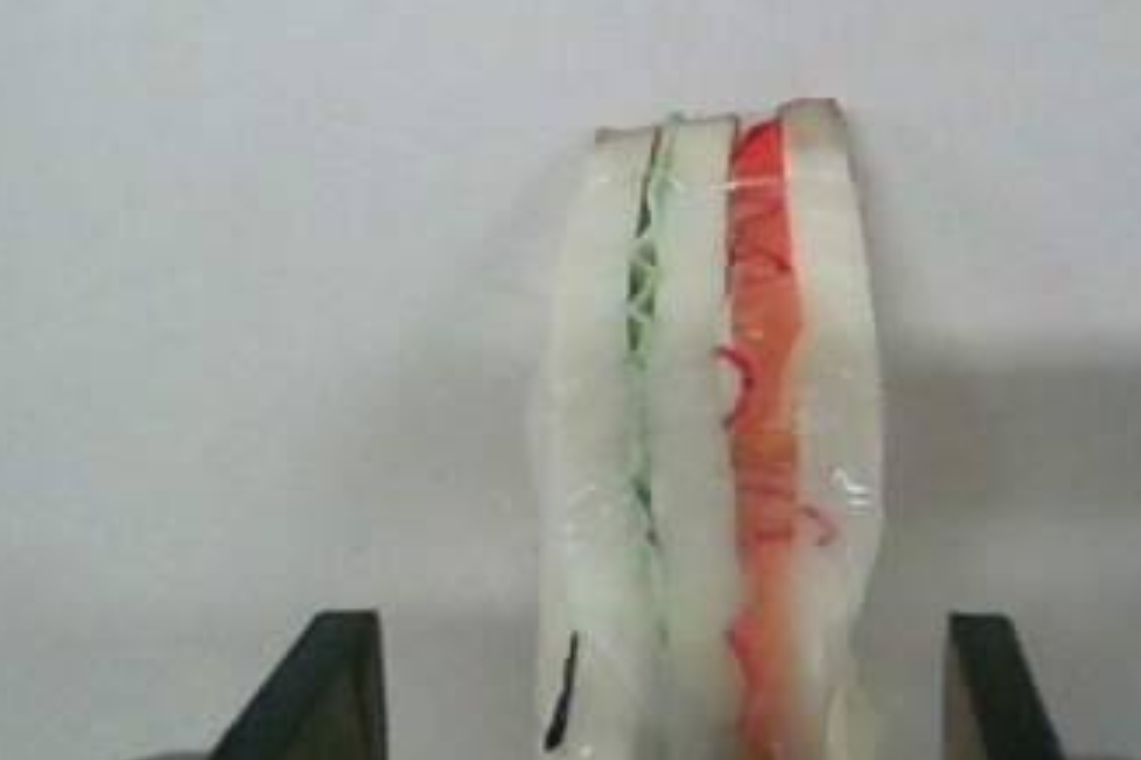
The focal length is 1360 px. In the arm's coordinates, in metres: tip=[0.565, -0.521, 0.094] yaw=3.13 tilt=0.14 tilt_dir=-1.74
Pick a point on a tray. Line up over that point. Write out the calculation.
Tray: pixel (113, 141)
Going straight down, the gripper lands at: (680, 599)
Error right in the picture ≈ -0.107 m
Error up in the picture ≈ 0.068 m
Picture right, in the arm's axes = (cos(yaw), sin(yaw)) = (cos(3.13), sin(3.13)) = (-1.000, 0.012)
Picture up, in the arm's axes = (-sin(yaw), cos(yaw)) = (-0.012, -1.000)
Move = error right * picture right + error up * picture up = -0.107 * (-1.000, 0.012) + 0.068 * (-0.012, -1.000) = (0.106, -0.069) m
New position = tip + move = (0.565, -0.521) + (0.106, -0.069) = (0.671, -0.590) m
Length of the move = sqrt(0.106^2 + (-0.069)^2) = 0.126 m
Lined up to begin with (within 0.02 m)? 0.126 >= 0.02, so no
